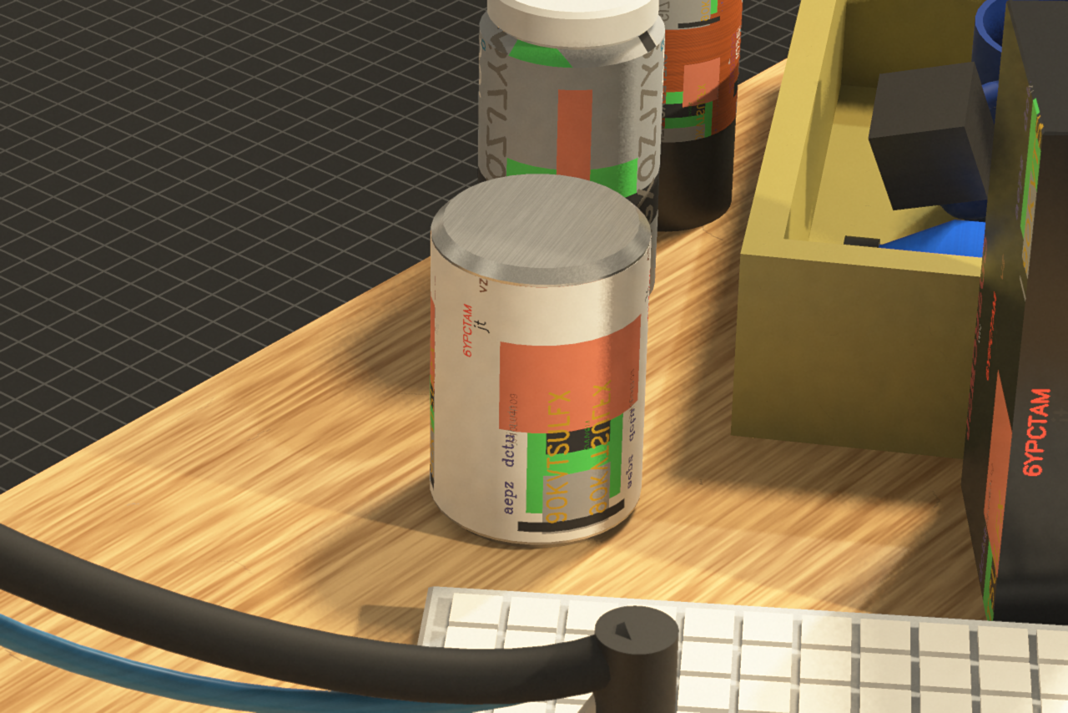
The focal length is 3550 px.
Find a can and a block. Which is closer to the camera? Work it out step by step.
Can: at (538, 359), depth ≈ 117.5 cm
Block: at (932, 136), depth ≈ 130.7 cm
Depths: 117.5 < 130.7
Answer: can
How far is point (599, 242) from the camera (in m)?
1.178
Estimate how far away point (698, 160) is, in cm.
140.2
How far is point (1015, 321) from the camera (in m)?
1.128
